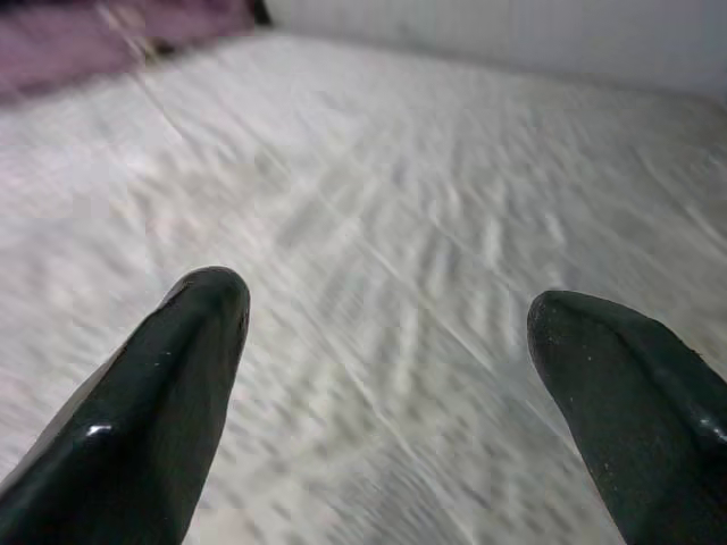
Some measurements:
Point (328, 301) and point (474, 110) differ in depth, and the closer of them is point (328, 301).
Checking point (439, 504) against point (92, 153), the one with less depth is point (439, 504).
Measured from the camera, point (193, 334) is 7.2 cm away.
The actual distance between point (92, 153) and point (474, 110) is close to 61.7 cm.
Looking through the camera, point (341, 201) is about 52.1 cm away.
The range from the camera to point (290, 312) is 36.6 cm.
